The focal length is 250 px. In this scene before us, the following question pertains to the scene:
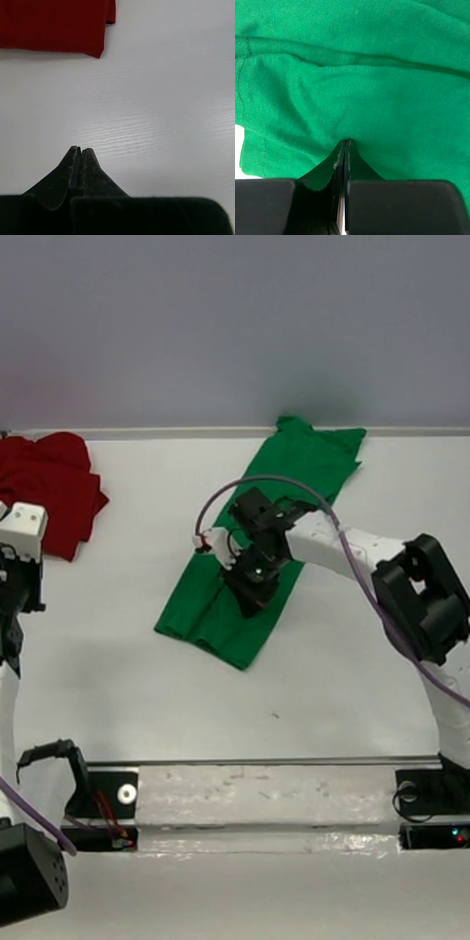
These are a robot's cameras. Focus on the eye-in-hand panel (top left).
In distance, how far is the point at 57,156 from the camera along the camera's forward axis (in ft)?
1.10

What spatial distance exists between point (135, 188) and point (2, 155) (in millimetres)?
191

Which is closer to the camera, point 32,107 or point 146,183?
point 146,183

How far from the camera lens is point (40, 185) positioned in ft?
0.28

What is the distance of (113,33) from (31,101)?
149 millimetres

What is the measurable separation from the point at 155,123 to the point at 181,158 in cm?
5.4

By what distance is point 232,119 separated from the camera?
321 millimetres

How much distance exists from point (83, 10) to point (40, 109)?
0.468 ft

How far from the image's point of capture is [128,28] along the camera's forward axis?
355 millimetres

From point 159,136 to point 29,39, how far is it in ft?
0.68

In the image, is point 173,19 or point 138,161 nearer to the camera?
point 138,161

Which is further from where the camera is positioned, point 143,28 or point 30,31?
point 143,28

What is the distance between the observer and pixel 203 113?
32.6 cm

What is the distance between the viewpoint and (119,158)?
1.069 ft

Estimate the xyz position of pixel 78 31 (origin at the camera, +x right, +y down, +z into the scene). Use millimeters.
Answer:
(-51, -111, 322)

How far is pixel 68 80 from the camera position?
351 mm

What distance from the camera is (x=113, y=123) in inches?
13.17

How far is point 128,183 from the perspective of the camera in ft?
1.05

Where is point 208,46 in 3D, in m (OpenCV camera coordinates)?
(0.117, -0.093, 0.340)

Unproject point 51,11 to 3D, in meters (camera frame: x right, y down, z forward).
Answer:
(-0.083, -0.134, 0.314)

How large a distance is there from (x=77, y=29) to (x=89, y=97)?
0.09 metres
